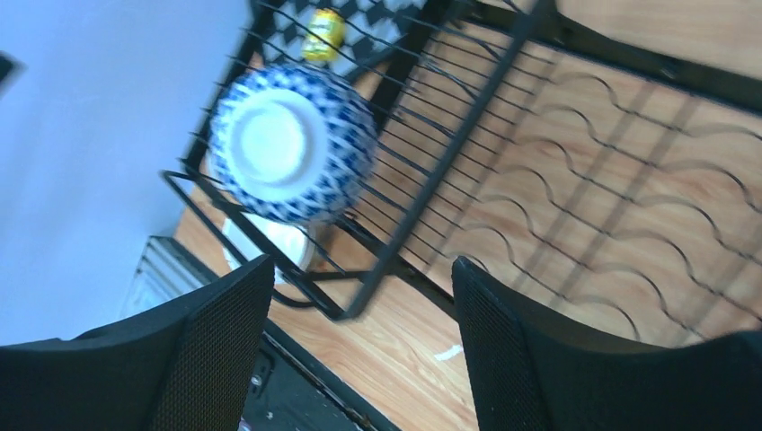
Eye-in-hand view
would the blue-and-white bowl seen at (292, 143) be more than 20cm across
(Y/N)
N.
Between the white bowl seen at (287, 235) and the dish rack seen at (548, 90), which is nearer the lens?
The dish rack.
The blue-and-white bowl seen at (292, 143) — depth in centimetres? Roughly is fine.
22cm.
